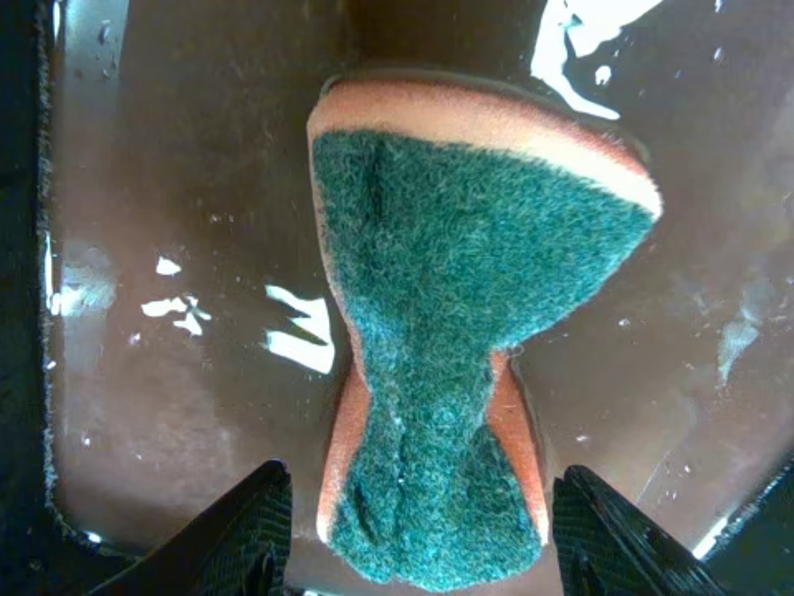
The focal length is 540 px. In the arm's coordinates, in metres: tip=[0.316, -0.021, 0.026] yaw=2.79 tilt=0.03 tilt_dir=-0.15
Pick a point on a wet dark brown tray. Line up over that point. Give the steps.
Wet dark brown tray: at (177, 398)
Spot straight below the gripper: (420, 470)
Error right in the image ≈ -0.058 m
Error up in the image ≈ -0.004 m
Image right, in the arm's axes = (cos(yaw), sin(yaw)) = (cos(2.79), sin(2.79)) = (-0.939, 0.344)
Image up, in the arm's axes = (-sin(yaw), cos(yaw)) = (-0.344, -0.939)
Move = error right × image right + error up × image up = -0.058 × (-0.939, 0.344) + (-0.004) × (-0.344, -0.939) = (0.056, -0.016) m
Goal = tip + move = (0.316, -0.021) + (0.056, -0.016) = (0.372, -0.037) m
Distance to move = √(0.056² + (-0.016)²) = 0.058 m
Lined up to begin with (within 0.02 m)? 0.058 ≥ 0.02, so no
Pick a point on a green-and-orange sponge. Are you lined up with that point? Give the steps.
Green-and-orange sponge: at (457, 331)
Spot straight below the gripper: (420, 470)
Error right in the image ≈ 0.006 m
Error up in the image ≈ 0.028 m
Image right, in the arm's axes = (cos(yaw), sin(yaw)) = (cos(2.79), sin(2.79)) = (-0.939, 0.344)
Image up, in the arm's axes = (-sin(yaw), cos(yaw)) = (-0.344, -0.939)
Move = error right × image right + error up × image up = 0.006 × (-0.939, 0.344) + 0.028 × (-0.344, -0.939) = (-0.015, -0.024) m
Goal = tip + move = (0.316, -0.021) + (-0.015, -0.024) = (0.301, -0.045) m
Distance to move = √((-0.015)² + (-0.024)²) = 0.028 m
Lined up (within 0.02 m)? 0.028 ≥ 0.02, so no
